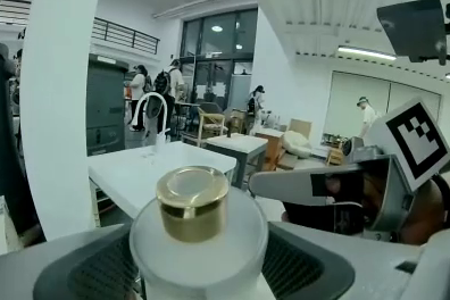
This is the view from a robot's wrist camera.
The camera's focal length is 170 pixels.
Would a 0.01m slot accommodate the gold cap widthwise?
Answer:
no
